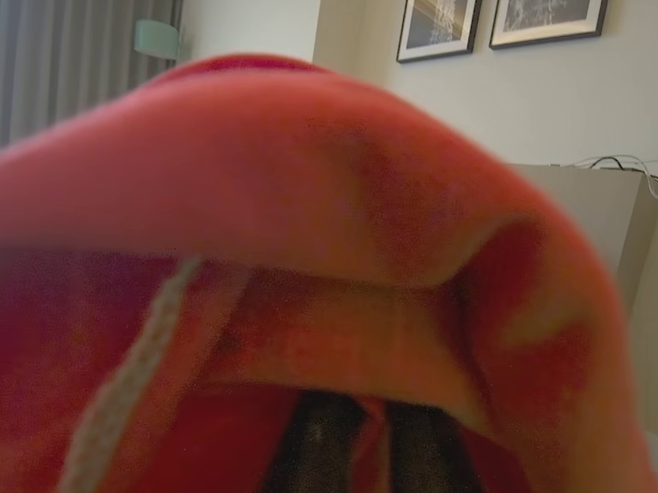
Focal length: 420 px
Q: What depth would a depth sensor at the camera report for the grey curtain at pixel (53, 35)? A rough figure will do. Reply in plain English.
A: About 2.8 m from the camera.
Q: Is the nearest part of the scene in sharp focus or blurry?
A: Blurry and out of focus
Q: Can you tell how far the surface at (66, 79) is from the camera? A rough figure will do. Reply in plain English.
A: Roughly 2.9 m.
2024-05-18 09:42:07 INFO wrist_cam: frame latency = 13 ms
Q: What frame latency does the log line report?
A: The log line reports a frame latency of 13 ms.
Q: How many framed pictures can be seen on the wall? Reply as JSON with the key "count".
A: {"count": 2}
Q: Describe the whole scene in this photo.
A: A large piece of red fabric with a pale cord fills most of the view, close to the camera and blurred. Behind it is a room with light walls, framed pictures, a curtain and a pale green lampshade. Some cables lie on top of a grey surface at the right.
